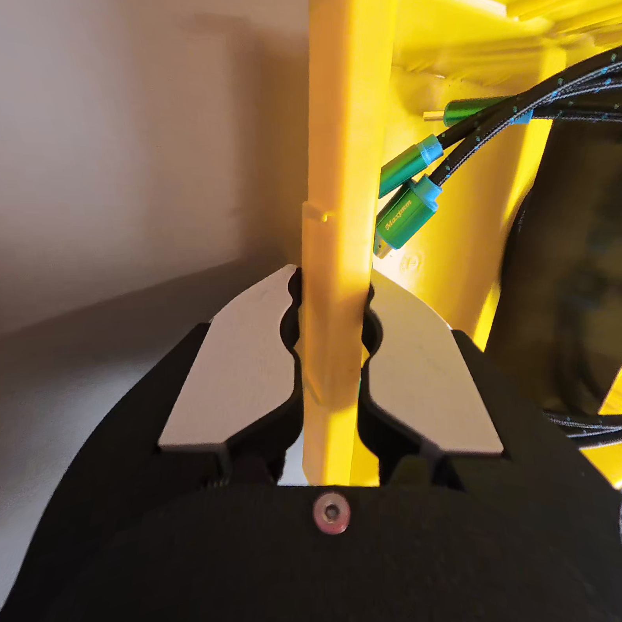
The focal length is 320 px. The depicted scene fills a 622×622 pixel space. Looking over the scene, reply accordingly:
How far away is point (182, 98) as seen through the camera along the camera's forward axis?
110 millimetres

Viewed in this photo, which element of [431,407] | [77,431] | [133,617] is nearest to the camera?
[133,617]

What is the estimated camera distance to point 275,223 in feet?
0.463

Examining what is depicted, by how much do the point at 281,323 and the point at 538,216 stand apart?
0.172 metres

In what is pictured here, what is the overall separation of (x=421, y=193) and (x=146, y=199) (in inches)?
4.17

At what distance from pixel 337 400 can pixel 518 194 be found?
16.4 cm

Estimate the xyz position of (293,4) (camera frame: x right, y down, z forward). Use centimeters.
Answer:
(-0.6, -11.1, 10.8)

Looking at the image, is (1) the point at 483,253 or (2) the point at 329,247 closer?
(2) the point at 329,247

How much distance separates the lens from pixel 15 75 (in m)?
0.095

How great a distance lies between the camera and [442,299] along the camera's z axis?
0.198 meters

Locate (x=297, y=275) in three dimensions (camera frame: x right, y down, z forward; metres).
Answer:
(-0.004, -0.014, 0.118)

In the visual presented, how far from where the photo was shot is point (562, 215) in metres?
0.160

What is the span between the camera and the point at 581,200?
0.149 metres

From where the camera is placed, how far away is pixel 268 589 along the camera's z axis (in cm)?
4.5

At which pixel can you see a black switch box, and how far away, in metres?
(609, 240), 0.143 metres

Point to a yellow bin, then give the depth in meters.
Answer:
(340, 159), 0.086 meters

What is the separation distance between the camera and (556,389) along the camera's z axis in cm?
18.4

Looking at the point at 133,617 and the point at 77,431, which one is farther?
the point at 77,431

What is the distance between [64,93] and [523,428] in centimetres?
15.6
